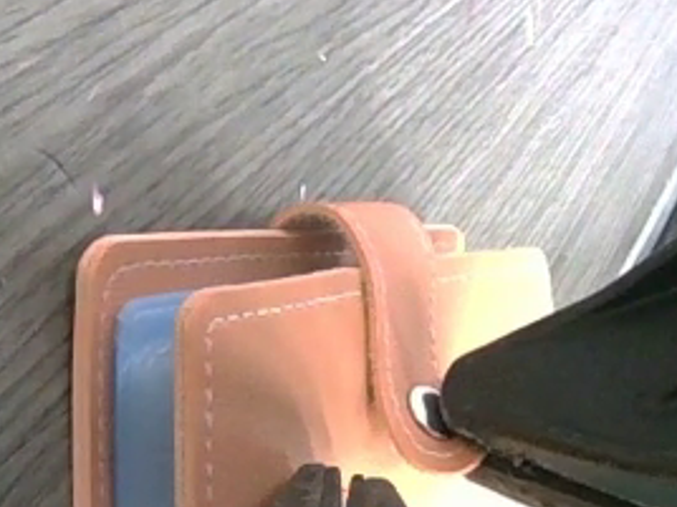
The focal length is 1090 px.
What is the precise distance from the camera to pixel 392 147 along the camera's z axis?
0.212 metres

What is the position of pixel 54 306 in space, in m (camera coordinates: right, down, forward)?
(-0.035, 0.007, 0.136)

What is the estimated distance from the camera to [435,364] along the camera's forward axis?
0.551 ft

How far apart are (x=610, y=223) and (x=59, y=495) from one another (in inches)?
9.23

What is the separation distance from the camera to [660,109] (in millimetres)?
384

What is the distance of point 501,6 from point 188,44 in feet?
0.386

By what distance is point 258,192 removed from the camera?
174mm

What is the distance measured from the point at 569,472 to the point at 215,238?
60 mm

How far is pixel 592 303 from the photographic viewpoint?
160 millimetres

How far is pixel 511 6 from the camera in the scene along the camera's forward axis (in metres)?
0.262

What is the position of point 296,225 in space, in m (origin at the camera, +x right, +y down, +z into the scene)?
(-0.006, -0.004, 0.173)

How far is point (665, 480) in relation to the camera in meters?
0.130

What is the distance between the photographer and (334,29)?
0.193m

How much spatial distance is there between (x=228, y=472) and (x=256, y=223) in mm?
50

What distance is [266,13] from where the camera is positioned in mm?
175

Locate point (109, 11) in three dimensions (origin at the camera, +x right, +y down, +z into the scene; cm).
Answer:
(-2.9, -3.1, 14.4)
